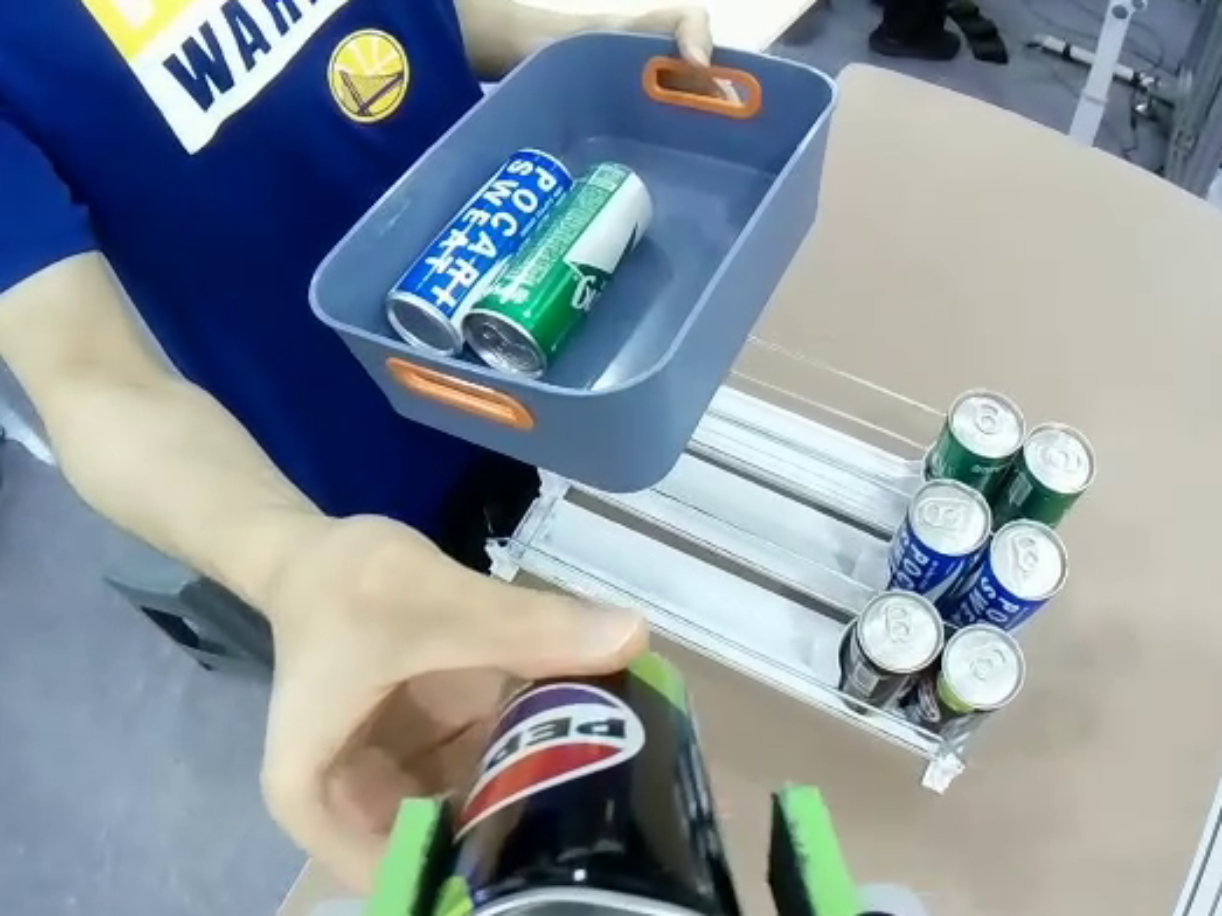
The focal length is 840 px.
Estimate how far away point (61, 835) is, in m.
1.511
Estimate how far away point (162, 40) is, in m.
0.354
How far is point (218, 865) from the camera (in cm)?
146.6
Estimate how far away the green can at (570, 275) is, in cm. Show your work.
Actual size ≈ 4.7 cm
Edge pixels: (528, 242), (598, 298)
Size in the image = √((598 − 528)² + (298 − 242)²) = 90 px
Distance = focal length × actual size / size in the image = 840 × 4.7 / 90 = 43.9 cm
